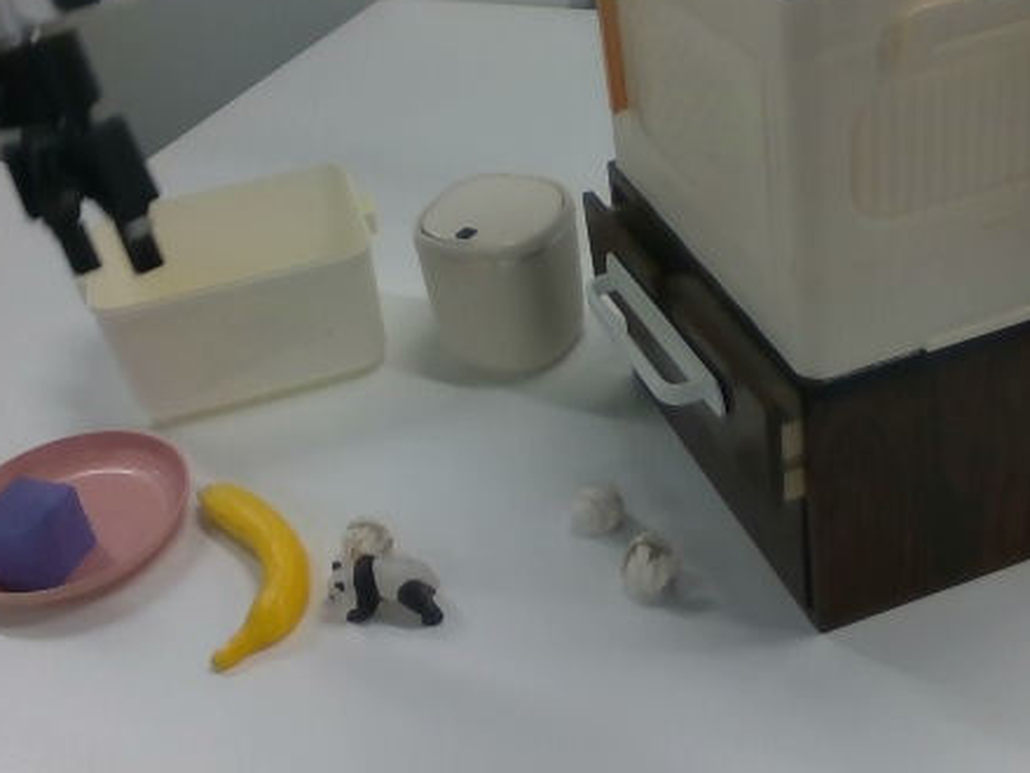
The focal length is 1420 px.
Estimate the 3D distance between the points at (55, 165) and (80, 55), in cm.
7.4
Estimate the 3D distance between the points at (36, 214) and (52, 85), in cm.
12.8
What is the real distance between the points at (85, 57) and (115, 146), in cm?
7.5
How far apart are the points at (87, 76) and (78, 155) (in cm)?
5.4
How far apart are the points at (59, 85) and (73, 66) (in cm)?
1.7
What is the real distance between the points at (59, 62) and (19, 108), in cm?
3.9
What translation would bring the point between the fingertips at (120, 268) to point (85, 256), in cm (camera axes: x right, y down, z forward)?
-3.4, -0.9, 2.9
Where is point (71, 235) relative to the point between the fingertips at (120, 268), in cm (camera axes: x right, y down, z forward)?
-4.1, -2.4, 2.2
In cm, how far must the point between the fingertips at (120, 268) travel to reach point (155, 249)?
5.7
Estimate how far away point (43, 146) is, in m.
0.954
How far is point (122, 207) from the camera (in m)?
0.912
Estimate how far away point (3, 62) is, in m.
0.902
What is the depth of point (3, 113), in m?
0.916
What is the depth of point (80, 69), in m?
0.930
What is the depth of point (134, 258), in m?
0.938
